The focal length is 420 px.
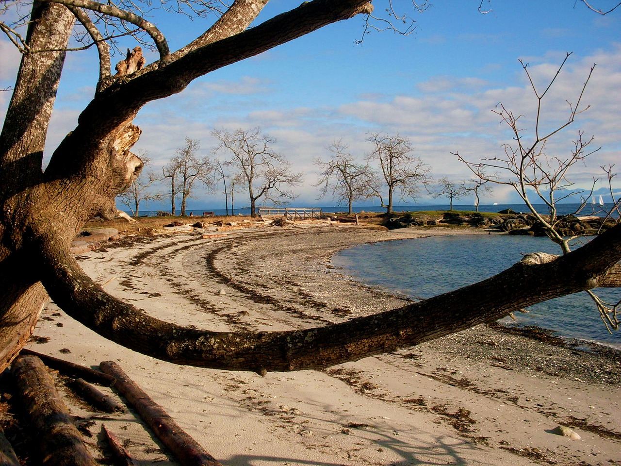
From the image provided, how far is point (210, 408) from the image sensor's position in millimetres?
4145

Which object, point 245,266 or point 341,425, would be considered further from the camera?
point 245,266

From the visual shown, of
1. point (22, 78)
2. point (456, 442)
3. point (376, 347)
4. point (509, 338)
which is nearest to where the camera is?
point (376, 347)

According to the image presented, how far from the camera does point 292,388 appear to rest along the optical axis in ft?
16.1

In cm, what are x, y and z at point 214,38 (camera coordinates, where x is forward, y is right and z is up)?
(344, -78, 159)

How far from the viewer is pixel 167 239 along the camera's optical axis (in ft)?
78.1

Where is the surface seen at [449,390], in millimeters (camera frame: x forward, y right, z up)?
(5641, 1871, -2105)

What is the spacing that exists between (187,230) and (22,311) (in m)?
25.1

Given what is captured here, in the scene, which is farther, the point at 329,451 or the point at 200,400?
the point at 200,400

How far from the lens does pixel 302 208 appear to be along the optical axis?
164 feet

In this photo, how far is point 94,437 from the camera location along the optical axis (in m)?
3.37

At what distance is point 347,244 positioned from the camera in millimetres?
30094

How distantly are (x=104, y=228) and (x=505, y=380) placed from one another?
64.0ft

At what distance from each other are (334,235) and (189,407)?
101ft

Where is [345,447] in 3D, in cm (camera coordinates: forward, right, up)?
(366, 30, -187)

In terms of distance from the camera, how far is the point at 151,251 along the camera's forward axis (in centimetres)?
1833

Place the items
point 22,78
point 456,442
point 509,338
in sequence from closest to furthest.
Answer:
point 22,78 → point 456,442 → point 509,338

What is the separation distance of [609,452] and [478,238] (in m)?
36.0

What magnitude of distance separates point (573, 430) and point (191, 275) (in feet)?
37.4

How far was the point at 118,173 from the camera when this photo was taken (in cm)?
326

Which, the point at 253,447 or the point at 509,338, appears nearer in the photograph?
the point at 253,447

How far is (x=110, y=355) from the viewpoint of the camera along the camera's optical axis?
5.29 meters

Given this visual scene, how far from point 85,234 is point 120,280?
8373 mm
